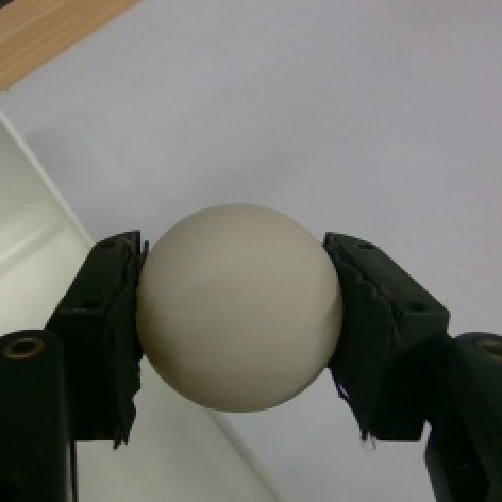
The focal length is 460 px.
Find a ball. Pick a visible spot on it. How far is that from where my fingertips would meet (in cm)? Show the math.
Where the fingertips would meet: pixel (228, 285), depth: about 11.4 cm
Ball: pixel (237, 292), depth: about 8.3 cm
Ahead = object depth - fingertip depth = 8.3 - 11.4 = -3.1 cm
Right of the fingertips: about -0.1 cm
Down from the fingertips: about -0.1 cm
Distance = sqrt(ahead^2 + right^2 + down^2) = sqrt((-3.1)^2 + (-0.1)^2 + (-0.1)^2) = 3.1 cm
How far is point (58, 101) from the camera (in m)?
0.32
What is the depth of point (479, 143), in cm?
27.8
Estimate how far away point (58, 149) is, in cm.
30.4
